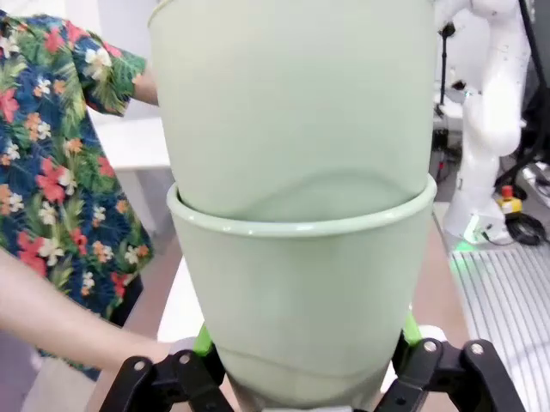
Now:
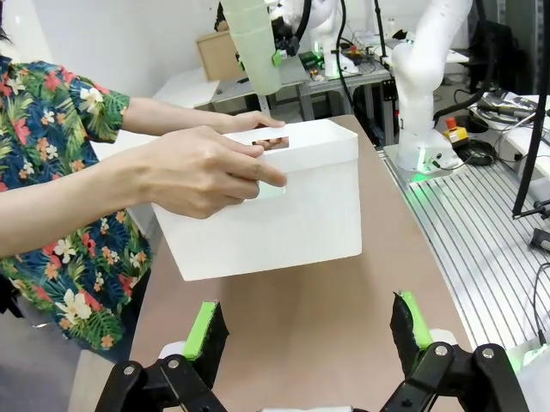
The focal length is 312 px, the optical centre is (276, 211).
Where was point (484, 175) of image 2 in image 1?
[529, 256]
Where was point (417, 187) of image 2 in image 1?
[460, 257]
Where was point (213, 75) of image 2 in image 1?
hidden
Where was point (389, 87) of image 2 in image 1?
[441, 138]
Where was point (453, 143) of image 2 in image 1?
[505, 215]
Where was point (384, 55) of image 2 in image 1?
[441, 103]
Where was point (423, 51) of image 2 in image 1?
[502, 109]
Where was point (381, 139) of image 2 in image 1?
hidden
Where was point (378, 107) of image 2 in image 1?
hidden
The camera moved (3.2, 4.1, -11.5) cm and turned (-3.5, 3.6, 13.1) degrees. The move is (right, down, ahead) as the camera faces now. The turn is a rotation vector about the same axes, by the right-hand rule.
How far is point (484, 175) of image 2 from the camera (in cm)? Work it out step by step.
Match in image 1: (529, 256)
Lens distortion: too large to triangulate
Depth by eye ≈ 87.6 cm
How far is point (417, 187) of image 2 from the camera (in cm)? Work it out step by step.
Match in image 1: (460, 257)
Lens distortion: too large to triangulate
Depth by eye ≈ 91.0 cm
